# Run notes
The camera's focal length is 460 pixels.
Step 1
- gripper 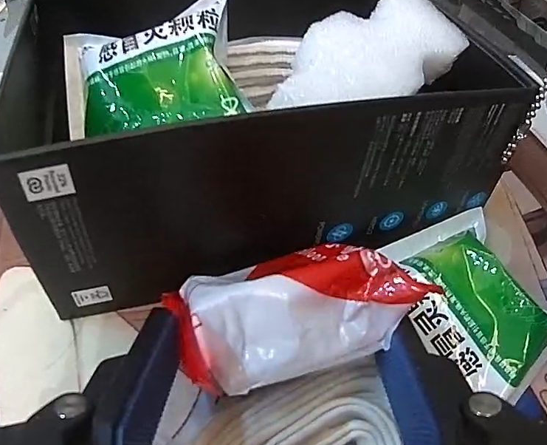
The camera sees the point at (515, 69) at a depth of 14.2 centimeters.
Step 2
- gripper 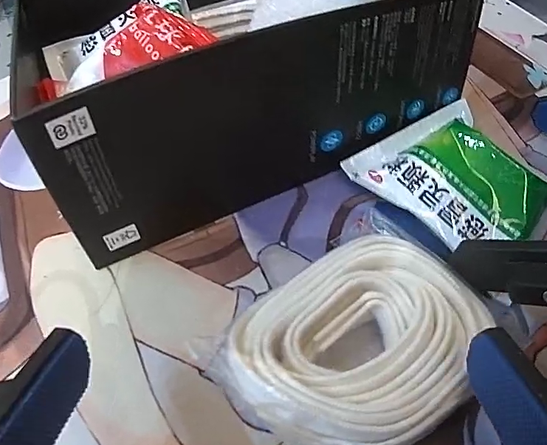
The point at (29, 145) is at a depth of 10.9 centimeters.
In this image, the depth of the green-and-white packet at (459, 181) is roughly 15.8 centimeters.
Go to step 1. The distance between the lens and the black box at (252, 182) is 11.8 centimeters.
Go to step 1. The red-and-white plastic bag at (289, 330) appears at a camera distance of 9.5 centimeters.
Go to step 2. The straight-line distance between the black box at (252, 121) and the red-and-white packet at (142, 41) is 4.7 centimeters.
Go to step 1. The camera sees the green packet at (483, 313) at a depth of 13.9 centimeters.
